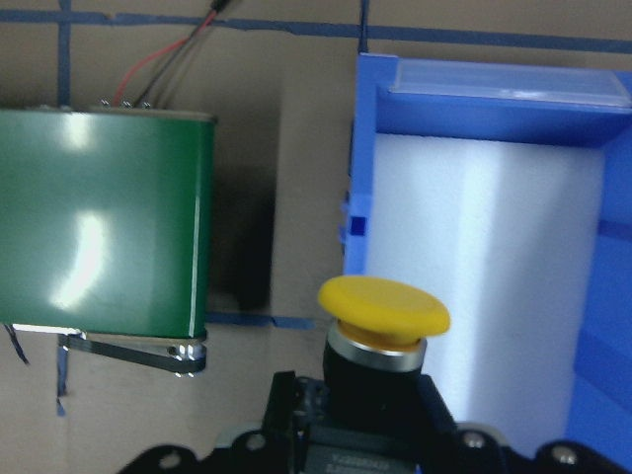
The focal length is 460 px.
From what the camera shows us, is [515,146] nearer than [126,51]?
Yes

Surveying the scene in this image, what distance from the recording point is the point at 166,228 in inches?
12.37

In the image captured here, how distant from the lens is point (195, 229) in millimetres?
315

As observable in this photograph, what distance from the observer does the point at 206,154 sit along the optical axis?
0.310 m

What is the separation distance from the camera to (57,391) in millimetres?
405

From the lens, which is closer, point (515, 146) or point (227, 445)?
point (227, 445)

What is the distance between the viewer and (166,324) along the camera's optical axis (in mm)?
321

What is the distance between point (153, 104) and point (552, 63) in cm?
31.7

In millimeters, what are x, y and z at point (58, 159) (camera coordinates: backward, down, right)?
(-310, -52, -175)

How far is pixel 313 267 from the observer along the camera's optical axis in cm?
38.2

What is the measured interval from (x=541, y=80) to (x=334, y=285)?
0.790 ft

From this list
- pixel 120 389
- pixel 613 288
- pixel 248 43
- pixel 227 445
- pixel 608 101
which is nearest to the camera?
pixel 227 445

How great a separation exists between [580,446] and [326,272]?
11.13 inches

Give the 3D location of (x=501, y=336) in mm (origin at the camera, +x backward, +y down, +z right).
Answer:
(-350, 76, 140)

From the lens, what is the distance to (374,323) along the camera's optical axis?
5.43 inches

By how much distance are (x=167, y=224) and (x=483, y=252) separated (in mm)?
229

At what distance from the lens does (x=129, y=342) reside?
0.322 m

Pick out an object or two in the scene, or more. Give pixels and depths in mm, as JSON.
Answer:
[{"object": "white foam liner", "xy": [513, 247], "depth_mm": 343}]
